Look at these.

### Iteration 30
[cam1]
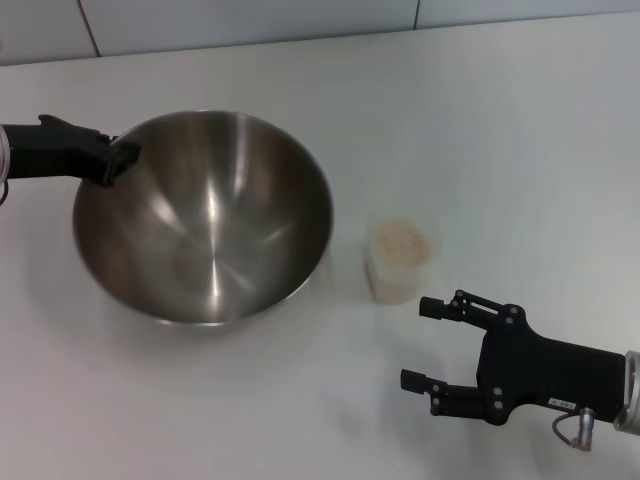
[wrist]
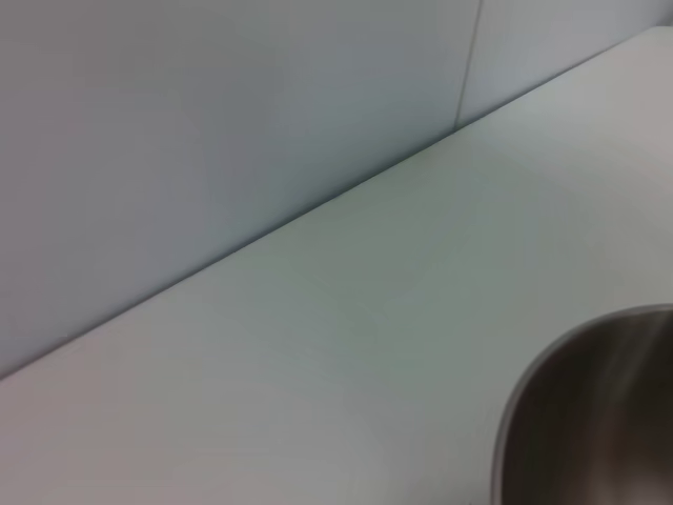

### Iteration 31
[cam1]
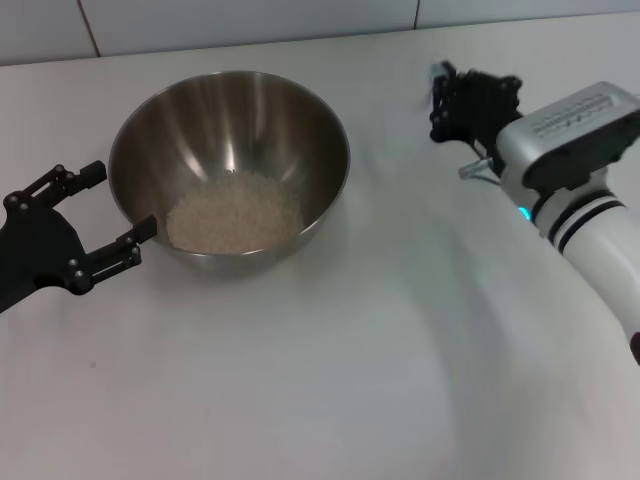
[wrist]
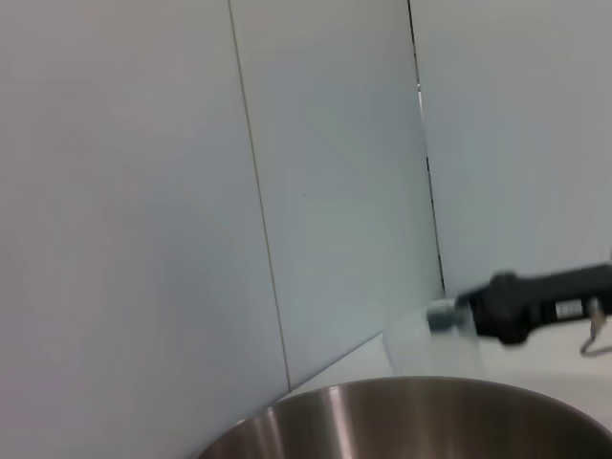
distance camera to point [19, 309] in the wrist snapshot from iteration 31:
411 millimeters
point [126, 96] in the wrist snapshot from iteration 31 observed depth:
485 millimeters
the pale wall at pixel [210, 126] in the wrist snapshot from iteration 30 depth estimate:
347 millimeters
